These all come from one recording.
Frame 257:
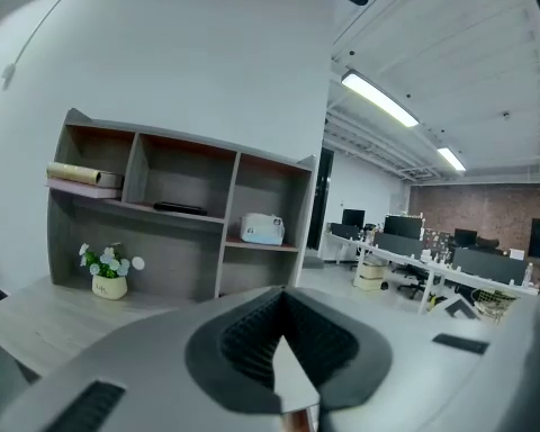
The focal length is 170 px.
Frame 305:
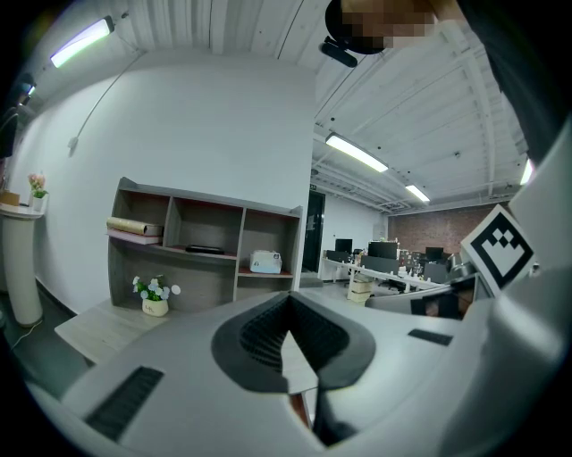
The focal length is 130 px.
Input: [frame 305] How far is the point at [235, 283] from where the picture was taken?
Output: around 0.49 m
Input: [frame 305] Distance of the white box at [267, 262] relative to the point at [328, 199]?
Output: around 3.72 m
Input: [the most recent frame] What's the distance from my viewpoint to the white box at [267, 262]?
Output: around 0.57 m
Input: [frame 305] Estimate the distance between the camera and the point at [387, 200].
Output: around 3.98 m
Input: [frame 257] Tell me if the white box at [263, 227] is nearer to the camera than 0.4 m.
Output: nope
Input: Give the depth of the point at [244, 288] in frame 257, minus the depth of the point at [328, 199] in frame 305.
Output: -3.27 m
